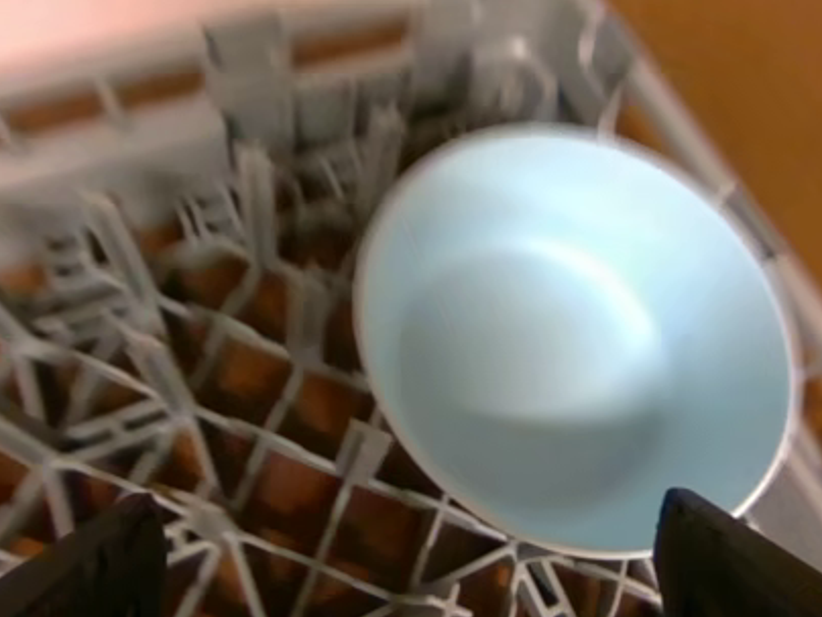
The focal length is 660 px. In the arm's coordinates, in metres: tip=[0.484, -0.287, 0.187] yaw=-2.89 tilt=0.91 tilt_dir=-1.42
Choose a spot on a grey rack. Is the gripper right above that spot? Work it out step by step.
Grey rack: at (212, 139)
Spot straight below the gripper: (338, 610)
Error right in the picture ≈ -0.064 m
Error up in the picture ≈ 0.184 m
Picture right, in the arm's axes = (cos(yaw), sin(yaw)) = (cos(-2.89), sin(-2.89)) = (-0.969, -0.249)
Picture up, in the arm's axes = (-sin(yaw), cos(yaw)) = (0.249, -0.969)
Move = error right × picture right + error up × picture up = -0.064 × (-0.969, -0.249) + 0.184 × (0.249, -0.969) = (0.108, -0.162) m
Target = tip + move = (0.484, -0.287) + (0.108, -0.162) = (0.592, -0.449) m
Distance to move = √(0.108² + (-0.162)²) = 0.195 m
Lined up (within 0.02 m)? 0.195 ≥ 0.02, so no
